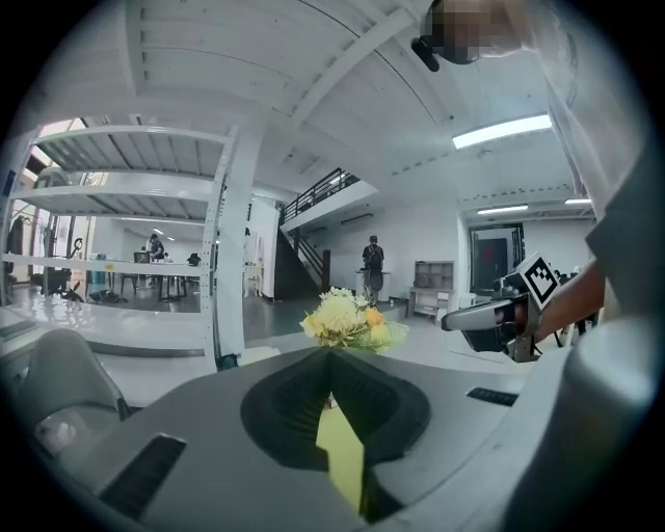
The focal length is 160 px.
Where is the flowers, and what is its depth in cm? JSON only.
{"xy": [343, 316], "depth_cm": 24.1}
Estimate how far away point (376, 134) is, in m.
1.765
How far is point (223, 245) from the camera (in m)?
1.145
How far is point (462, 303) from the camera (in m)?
2.894
